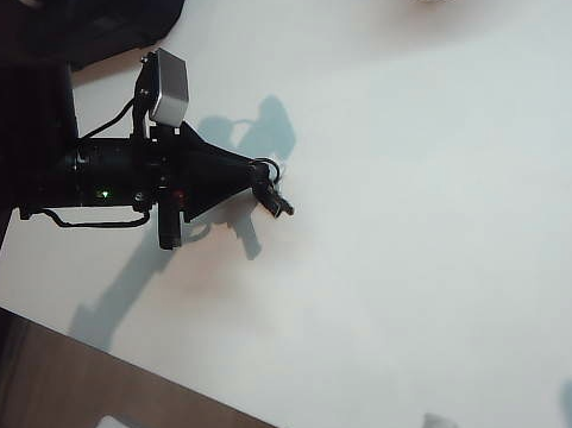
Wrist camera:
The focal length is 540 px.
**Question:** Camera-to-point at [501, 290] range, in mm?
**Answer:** 324

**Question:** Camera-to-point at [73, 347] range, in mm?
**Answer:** 2396

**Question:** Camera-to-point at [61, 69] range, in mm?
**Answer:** 424

